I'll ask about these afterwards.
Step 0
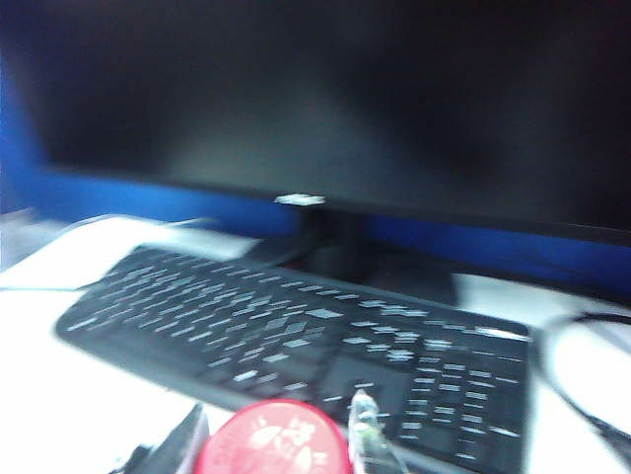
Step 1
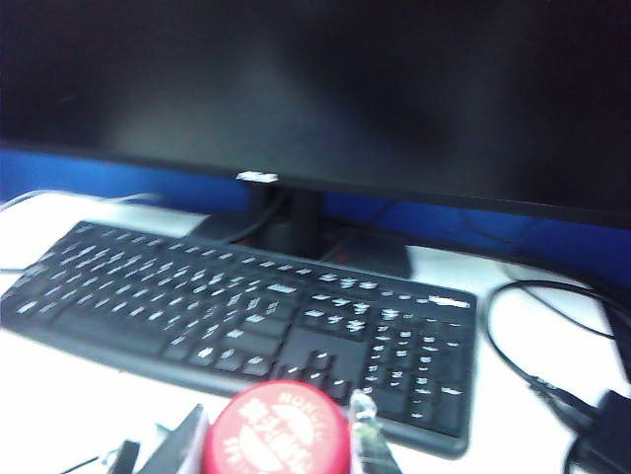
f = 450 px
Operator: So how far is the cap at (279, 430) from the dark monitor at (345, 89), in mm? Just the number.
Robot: 265
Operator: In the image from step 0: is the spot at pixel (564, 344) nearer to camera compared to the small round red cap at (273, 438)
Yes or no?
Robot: No.
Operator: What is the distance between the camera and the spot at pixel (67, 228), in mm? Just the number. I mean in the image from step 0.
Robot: 755
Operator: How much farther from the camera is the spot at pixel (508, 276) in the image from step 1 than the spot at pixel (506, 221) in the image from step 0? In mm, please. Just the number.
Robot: 165
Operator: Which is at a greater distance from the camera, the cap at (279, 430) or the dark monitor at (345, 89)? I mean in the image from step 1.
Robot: dark monitor
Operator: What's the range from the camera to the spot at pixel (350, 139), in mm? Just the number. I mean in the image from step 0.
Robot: 332
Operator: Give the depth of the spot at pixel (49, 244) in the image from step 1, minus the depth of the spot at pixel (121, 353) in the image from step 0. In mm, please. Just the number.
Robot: 129
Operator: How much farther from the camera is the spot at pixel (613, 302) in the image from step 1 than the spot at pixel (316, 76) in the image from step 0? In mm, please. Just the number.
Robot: 149
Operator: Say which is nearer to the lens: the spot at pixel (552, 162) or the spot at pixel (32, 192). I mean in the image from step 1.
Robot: spot at pixel (552, 162)
